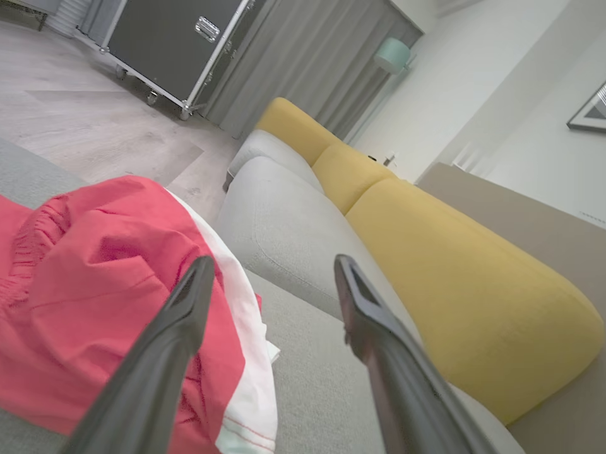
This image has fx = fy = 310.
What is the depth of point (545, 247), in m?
1.01
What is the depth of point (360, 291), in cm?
8.6
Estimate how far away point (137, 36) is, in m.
2.11
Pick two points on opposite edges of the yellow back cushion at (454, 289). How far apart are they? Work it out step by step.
Actual size: about 108.8 cm
Edge pixels: (351, 209), (570, 379)
Apparent size = sqrt((570 - 351)^2 + (379 - 209)^2) = 277 px
